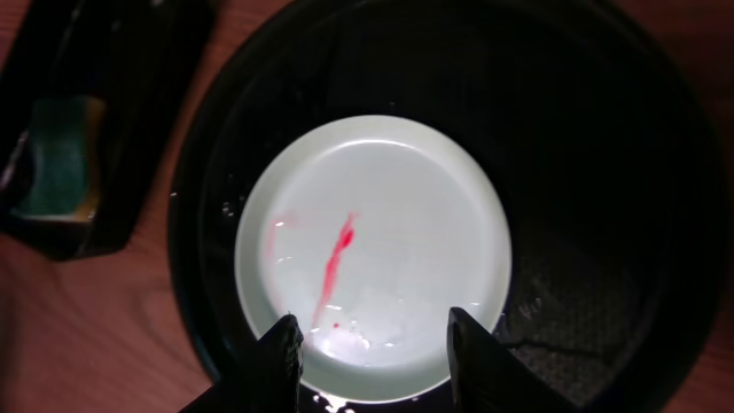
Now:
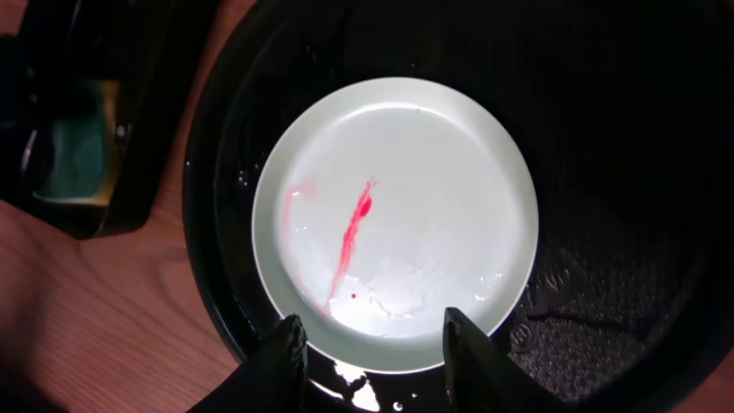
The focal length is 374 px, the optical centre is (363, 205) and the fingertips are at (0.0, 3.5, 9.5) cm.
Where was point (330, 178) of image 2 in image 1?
[314, 210]
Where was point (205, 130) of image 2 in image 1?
[191, 160]
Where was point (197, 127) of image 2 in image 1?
[185, 156]
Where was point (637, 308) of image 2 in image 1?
[604, 335]
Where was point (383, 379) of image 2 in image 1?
[365, 408]
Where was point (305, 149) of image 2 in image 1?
[289, 182]
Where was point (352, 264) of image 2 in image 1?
[334, 294]
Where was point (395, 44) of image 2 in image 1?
[376, 83]
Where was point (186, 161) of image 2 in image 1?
[172, 189]
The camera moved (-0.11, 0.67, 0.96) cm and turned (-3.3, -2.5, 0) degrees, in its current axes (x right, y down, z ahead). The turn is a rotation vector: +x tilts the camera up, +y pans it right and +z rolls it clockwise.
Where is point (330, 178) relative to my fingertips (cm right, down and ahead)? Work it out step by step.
Same point in image 1: (314, 210)
Lens distortion: small
With the camera's turn undone = (314, 210) rotated by (3.3, 2.5, 0) degrees = (330, 188)
Shift in y = 188 - 178 = 10 px
Pixels from centre = 188 - 205 = -17 px
Depth = (focal length * move down - pixels from centre * move ahead) / shift = (374 * 0.67 - (-17) * 0.96) / 10 = (250.58 - (-16.32)) / 10 = 266.9 / 10 = 26.7 cm
Right of the camera = (x - centre x) * depth / focal length = (330 - 363) * 26.7 / 374 = -2.4 cm
Down from the camera = (y - centre y) * depth / focal length = (178 - 205) * 26.7 / 374 = -1.9 cm
Offset = (right, down, depth) - fingertips = (-2.4, -1.9, 26.7) - (0.0, 3.5, 9.5) = (-2.4, -5.4, 17.2) cm
Would closing now pinch that exact spot? no
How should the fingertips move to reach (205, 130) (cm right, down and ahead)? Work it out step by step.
Same point in image 1: (191, 160)
Lens distortion: small
With the camera's turn undone = (191, 160) rotated by (3.3, 2.5, 0) degrees = (209, 139)
Shift in y = 139 - 130 = 9 px, too small to triangulate
Estimated depth: about 29.8 cm
Right of the camera = (x - centre x) * depth / focal length = (205 - 363) * 29.8 / 374 = -12.6 cm
Down from the camera = (y - centre y) * depth / focal length = (130 - 205) * 29.8 / 374 = -6.0 cm
Offset = (right, down, depth) - fingertips = (-12.6, -6.0, 29.8) - (0.0, 3.5, 9.5) = (-12.6, -9.5, 20.3) cm
Would closing now pinch that exact spot? no
